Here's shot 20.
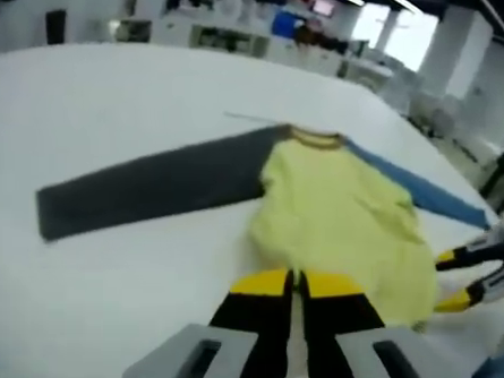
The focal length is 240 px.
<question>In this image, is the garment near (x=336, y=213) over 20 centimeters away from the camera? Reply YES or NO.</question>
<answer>YES</answer>
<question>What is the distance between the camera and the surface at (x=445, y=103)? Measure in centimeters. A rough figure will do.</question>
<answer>252</answer>
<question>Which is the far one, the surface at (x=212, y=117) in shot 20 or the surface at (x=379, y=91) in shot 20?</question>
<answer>surface at (x=379, y=91) in shot 20</answer>
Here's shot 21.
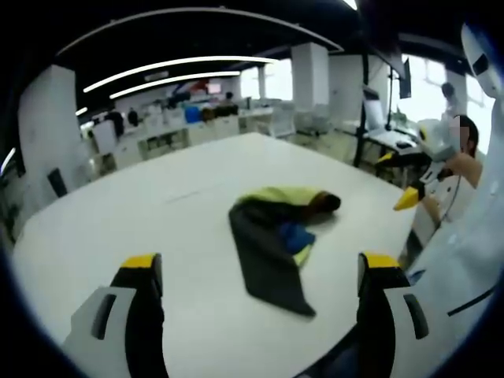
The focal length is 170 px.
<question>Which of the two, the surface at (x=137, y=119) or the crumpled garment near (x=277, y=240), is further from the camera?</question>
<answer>surface at (x=137, y=119)</answer>
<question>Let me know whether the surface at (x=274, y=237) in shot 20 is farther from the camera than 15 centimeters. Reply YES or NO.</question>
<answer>YES</answer>
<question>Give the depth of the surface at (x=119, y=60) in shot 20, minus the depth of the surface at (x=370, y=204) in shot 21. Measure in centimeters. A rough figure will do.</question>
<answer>20</answer>
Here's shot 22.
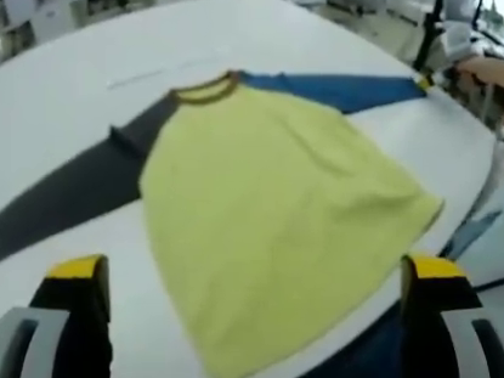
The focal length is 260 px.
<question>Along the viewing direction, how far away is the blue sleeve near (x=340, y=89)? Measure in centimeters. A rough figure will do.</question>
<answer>46</answer>
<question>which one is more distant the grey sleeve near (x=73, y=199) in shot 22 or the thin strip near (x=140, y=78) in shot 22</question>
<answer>thin strip</answer>
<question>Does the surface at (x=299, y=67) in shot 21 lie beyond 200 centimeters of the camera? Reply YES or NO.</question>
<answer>YES</answer>
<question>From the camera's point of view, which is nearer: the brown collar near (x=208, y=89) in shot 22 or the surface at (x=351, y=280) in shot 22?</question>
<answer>surface at (x=351, y=280) in shot 22</answer>
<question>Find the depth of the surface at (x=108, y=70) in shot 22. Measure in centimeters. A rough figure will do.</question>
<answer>50</answer>
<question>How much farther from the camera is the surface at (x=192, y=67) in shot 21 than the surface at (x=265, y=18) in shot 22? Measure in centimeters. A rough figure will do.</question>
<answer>410</answer>
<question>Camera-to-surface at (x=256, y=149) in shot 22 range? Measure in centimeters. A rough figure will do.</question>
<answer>36</answer>
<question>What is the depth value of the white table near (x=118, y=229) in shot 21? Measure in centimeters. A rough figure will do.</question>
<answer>38</answer>
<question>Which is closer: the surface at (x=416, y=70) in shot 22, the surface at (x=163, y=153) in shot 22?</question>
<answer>surface at (x=163, y=153) in shot 22</answer>
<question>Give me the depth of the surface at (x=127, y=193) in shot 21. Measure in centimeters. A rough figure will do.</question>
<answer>56</answer>
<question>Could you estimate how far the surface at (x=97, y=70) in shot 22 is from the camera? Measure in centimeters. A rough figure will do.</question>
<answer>50</answer>
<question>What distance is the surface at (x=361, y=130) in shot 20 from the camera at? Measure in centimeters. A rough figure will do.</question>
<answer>59</answer>
